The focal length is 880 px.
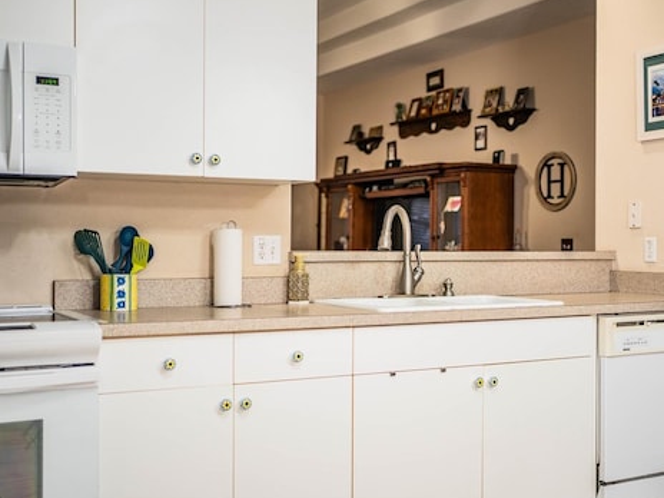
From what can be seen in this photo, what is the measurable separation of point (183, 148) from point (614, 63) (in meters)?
2.14

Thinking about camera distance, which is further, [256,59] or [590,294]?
[590,294]

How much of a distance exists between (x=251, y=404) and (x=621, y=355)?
1.45 m

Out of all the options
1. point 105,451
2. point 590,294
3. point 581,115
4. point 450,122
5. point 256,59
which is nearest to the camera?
point 105,451

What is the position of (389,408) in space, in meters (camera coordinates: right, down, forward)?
(0.18, 0.50, 2.76)

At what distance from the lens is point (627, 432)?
3.22m

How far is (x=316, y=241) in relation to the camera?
8.67 metres

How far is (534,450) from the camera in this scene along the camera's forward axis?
3.04 metres

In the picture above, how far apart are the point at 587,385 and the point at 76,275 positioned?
70.9 inches

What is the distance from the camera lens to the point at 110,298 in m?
2.79

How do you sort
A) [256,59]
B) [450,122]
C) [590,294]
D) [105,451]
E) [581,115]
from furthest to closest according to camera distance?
[450,122] > [581,115] > [590,294] > [256,59] > [105,451]

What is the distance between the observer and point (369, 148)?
27.4ft

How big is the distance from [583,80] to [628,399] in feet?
10.6

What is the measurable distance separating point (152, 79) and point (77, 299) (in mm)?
735

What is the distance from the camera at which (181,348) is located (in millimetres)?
2454

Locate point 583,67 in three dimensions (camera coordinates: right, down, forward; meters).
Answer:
(1.70, -1.23, 5.91)

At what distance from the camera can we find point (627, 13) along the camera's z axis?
386 cm

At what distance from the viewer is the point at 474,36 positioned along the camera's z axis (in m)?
6.57

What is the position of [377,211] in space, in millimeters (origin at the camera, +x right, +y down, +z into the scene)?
(377, -316, 7366)

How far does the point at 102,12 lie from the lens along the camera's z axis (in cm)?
264

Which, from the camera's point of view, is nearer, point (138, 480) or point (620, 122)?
point (138, 480)

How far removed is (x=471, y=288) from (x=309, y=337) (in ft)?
3.74
